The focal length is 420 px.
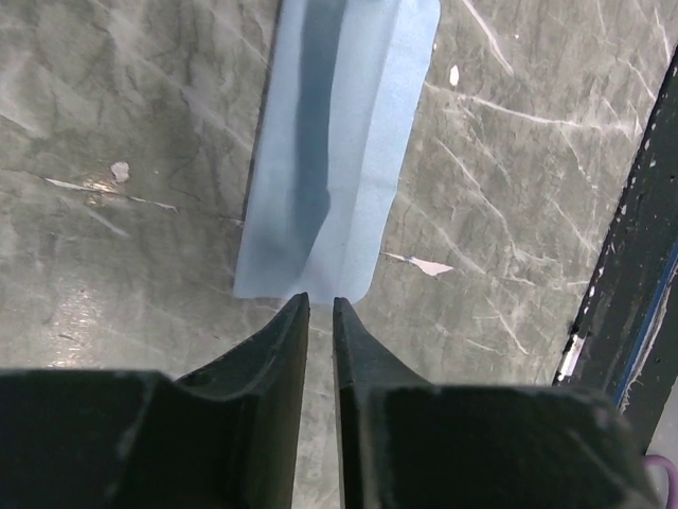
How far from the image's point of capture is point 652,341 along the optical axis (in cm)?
27.9

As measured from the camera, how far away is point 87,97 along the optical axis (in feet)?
0.45

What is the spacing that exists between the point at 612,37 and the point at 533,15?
5.4 centimetres

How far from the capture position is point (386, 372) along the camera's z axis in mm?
82

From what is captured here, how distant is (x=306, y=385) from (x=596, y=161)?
0.20m

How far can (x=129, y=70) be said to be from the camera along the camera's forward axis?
138 mm

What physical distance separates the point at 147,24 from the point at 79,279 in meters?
0.09

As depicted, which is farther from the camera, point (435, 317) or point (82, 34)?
point (435, 317)

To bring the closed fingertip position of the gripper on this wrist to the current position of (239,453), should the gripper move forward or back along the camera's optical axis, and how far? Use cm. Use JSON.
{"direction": "back", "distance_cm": 9.4}

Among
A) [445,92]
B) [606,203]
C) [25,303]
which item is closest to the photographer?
[25,303]

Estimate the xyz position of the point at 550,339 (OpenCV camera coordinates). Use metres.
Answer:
(0.128, 0.050, 0.248)

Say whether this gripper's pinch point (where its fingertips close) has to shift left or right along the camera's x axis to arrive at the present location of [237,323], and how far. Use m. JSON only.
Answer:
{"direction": "left", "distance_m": 0.036}

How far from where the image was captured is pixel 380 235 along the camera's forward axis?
0.616 feet

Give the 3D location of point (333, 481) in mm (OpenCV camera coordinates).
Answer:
(-2, 116, 212)

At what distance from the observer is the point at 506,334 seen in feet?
0.76

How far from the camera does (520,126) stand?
7.96 inches

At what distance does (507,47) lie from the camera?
0.620 feet

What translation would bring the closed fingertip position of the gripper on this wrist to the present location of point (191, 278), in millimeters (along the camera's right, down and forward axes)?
(-51, -9, 13)

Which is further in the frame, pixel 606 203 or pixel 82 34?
pixel 606 203

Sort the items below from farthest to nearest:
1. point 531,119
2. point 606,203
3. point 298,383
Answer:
point 606,203, point 531,119, point 298,383

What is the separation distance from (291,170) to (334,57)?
4.7 centimetres

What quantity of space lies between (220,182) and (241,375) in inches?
3.84

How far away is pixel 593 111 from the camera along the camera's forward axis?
0.22m

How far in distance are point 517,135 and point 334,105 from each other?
0.10 meters

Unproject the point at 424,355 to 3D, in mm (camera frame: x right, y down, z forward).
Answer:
(45, 51, 214)

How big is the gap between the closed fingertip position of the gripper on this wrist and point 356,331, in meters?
0.04
